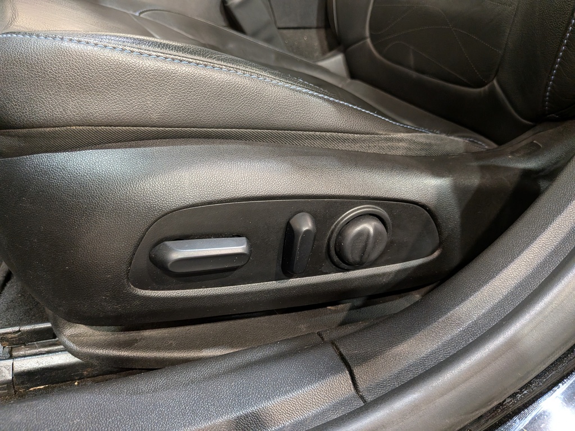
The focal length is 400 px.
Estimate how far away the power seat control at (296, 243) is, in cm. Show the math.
Edges: (305, 212), (292, 275)
True size ≈ 5.2 cm
Size in the image = √((305 - 292)² + (275 - 212)²) = 64 px
Distance from the camera = focal length · true size / size in the image = 400 · 5.2 / 64 = 32.5 cm
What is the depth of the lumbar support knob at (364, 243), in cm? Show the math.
Edges: (335, 241), (387, 241)
True size ≈ 4.6 cm
Size in the image = 387 - 335 = 52 px
Distance from the camera = focal length · true size / size in the image = 400 · 4.6 / 52 = 35.4 cm
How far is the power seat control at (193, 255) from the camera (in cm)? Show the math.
Edges: (150, 259), (250, 251)
True size ≈ 7.6 cm
Size in the image = √((250 - 150)² + (259 - 251)²) = 100 px
Distance from the camera = focal length · true size / size in the image = 400 · 7.6 / 100 = 30.4 cm
